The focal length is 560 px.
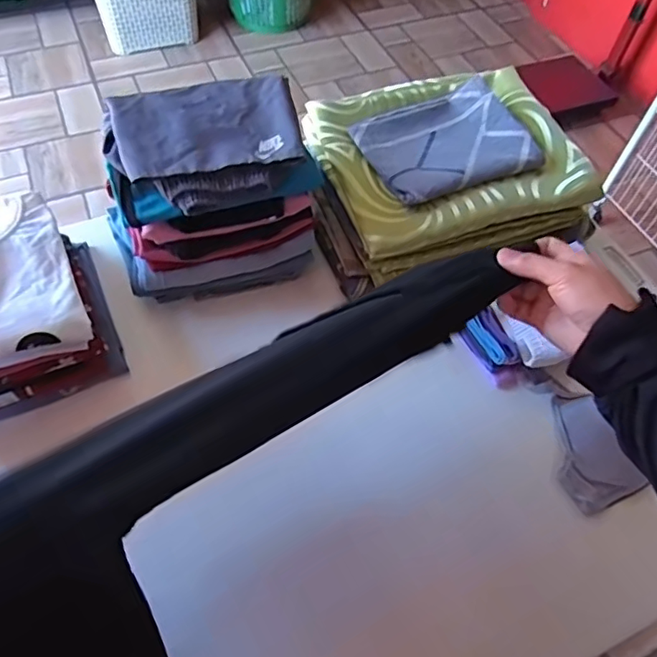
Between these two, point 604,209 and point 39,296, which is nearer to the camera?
point 39,296

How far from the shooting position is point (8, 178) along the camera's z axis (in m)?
1.884

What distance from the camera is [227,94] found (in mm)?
661

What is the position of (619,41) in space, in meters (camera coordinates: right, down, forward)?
(1.096, -1.083, 2.096)

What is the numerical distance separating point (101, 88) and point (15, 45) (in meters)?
0.449

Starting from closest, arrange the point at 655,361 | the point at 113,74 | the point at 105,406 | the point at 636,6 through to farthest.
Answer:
the point at 655,361, the point at 105,406, the point at 636,6, the point at 113,74

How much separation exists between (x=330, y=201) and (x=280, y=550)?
0.518m

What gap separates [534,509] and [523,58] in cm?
223.5

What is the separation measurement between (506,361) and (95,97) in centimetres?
204.4

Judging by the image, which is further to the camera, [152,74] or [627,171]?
[152,74]

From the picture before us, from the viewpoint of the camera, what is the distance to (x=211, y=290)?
2.473ft

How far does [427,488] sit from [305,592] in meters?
0.233

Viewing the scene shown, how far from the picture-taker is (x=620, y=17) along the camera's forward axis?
2.134 m

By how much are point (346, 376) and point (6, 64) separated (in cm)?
239.8

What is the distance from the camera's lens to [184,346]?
0.726 m

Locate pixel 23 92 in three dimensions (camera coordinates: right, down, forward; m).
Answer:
(-1.162, -0.898, 2.103)

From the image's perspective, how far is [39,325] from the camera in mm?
578

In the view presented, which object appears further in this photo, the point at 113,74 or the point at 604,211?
the point at 113,74

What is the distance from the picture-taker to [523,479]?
795mm

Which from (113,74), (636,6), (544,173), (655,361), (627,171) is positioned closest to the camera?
(655,361)

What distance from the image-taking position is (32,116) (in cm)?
203.2

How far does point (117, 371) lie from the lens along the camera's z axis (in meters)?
0.679

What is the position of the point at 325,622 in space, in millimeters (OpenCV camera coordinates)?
(-5, 423, 819)
